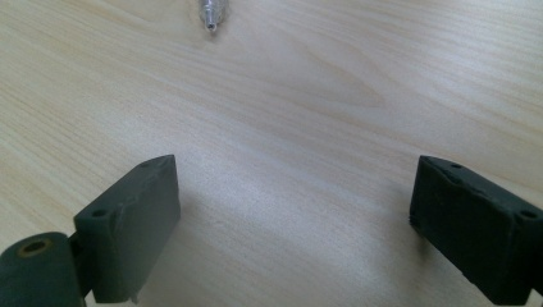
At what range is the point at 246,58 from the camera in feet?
0.448

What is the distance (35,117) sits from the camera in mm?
121

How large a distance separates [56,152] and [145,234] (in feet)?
0.241

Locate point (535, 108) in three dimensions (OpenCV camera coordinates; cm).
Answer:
(11.7, -2.0, 12.2)

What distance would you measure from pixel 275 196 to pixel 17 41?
0.517 feet

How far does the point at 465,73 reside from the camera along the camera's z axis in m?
0.131

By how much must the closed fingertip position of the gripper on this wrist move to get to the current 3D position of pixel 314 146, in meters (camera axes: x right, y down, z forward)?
(0.009, -0.011, 0.001)

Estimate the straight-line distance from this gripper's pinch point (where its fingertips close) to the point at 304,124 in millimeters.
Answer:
22

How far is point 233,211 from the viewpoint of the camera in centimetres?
10.2

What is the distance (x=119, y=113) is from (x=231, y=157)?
5.5 centimetres

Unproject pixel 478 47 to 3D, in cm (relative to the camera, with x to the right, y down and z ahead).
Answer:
(10.5, -5.4, 13.9)

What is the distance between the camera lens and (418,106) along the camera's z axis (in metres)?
0.122

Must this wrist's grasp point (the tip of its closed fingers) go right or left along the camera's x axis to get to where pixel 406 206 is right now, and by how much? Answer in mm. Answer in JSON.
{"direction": "right", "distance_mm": 41}

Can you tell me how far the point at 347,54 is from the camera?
137mm

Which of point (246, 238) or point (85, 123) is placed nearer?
point (246, 238)

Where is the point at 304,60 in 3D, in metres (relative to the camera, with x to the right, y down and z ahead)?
(0.016, -0.046, 0.135)

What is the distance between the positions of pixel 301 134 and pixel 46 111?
11.3 centimetres

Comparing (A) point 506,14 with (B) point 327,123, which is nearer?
(B) point 327,123

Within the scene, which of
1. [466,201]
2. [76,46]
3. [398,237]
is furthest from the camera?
[76,46]

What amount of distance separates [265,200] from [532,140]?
11.3 centimetres

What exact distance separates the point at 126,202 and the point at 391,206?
0.087 m

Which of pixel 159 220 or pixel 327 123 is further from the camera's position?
pixel 327 123

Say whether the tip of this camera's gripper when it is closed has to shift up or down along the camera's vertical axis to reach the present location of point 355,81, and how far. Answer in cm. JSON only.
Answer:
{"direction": "up", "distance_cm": 4.2}

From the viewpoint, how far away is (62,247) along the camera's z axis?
52mm

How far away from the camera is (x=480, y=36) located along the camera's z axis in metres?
0.143

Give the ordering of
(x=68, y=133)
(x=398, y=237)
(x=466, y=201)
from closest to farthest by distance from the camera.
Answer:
(x=466, y=201)
(x=398, y=237)
(x=68, y=133)

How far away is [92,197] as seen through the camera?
10.5 cm
